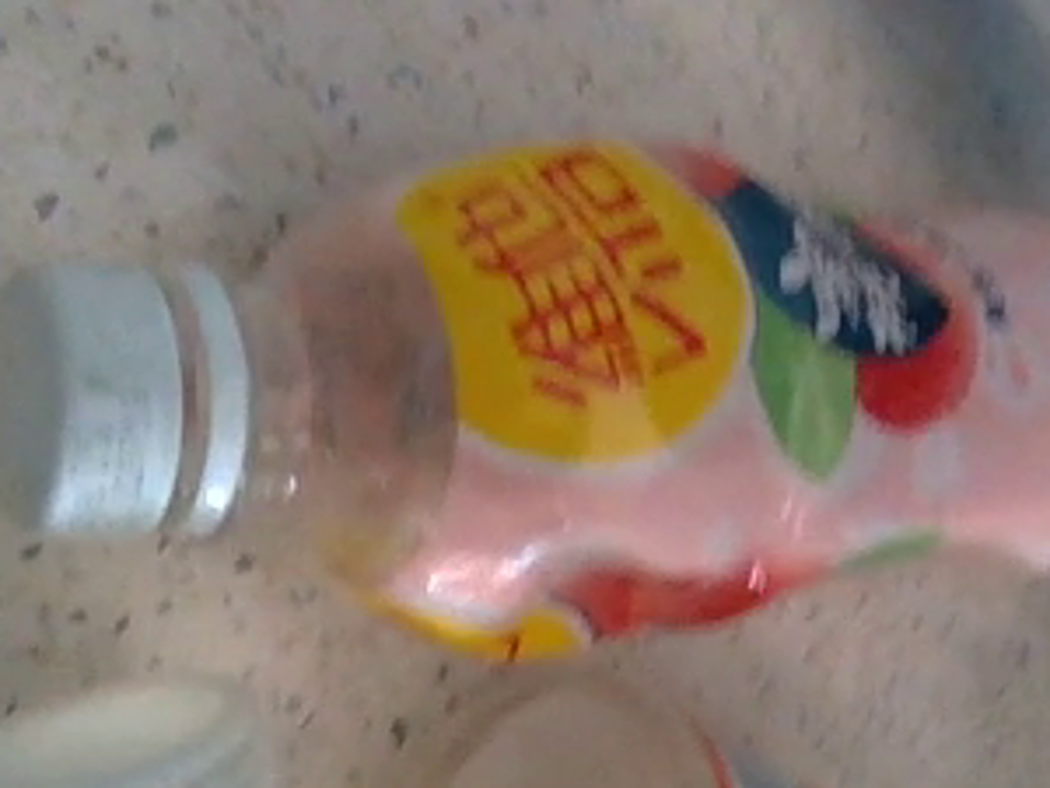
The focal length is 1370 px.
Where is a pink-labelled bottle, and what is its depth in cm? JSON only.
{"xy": [572, 397], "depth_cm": 14.9}
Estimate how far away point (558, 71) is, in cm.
22.2
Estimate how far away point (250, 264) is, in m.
0.196
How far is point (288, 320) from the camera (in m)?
0.147
